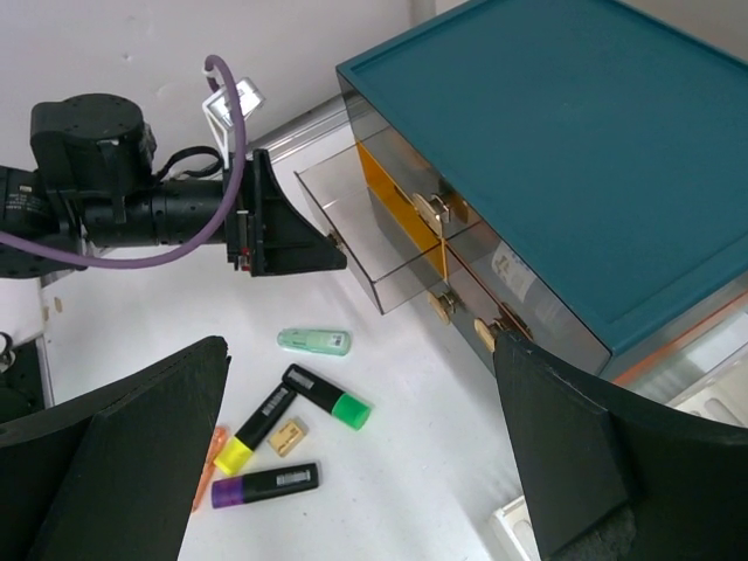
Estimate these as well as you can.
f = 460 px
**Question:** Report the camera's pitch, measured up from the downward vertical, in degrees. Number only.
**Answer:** 34

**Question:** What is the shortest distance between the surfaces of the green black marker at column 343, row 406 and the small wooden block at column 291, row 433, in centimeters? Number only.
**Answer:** 2.6

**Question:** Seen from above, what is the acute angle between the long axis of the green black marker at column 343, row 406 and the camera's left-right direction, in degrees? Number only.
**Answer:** 34

